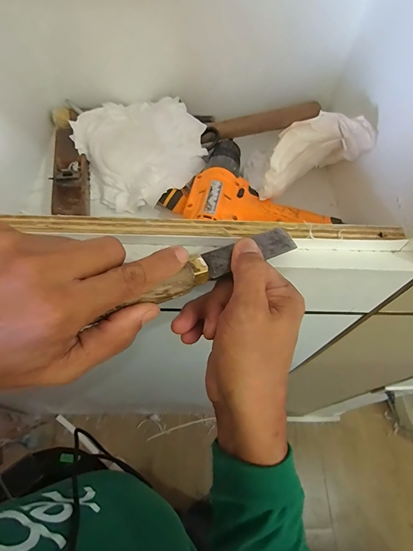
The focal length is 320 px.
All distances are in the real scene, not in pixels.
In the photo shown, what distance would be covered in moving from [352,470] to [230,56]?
1.564 metres

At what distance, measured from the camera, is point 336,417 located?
1393 mm

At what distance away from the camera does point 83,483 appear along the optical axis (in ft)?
1.279

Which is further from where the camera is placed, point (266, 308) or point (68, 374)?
point (266, 308)

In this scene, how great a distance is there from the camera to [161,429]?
4.473 ft

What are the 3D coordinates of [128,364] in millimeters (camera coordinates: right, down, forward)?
(-345, 394, 1423)

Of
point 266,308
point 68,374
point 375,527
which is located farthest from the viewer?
point 375,527

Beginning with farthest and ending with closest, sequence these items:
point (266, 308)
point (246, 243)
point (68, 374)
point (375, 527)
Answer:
point (375, 527), point (246, 243), point (266, 308), point (68, 374)

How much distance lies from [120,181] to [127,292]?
25.4 cm

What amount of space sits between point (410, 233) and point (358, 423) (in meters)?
1.422

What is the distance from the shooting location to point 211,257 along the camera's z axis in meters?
0.255

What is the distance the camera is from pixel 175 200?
0.393 meters

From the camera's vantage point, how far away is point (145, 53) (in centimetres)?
42.2

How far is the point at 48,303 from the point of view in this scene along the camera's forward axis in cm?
15.8

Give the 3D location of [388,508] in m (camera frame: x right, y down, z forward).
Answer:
(0.735, 0.944, 1.294)

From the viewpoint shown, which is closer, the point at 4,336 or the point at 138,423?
the point at 4,336

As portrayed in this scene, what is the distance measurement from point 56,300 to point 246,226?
0.183 meters

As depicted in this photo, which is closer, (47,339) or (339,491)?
(47,339)

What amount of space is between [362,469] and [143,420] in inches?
37.60

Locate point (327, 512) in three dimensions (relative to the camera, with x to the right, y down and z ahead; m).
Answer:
(0.476, 0.930, 1.254)

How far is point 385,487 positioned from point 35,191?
166.0cm

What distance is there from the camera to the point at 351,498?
1300 mm

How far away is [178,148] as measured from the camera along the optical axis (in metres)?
0.419
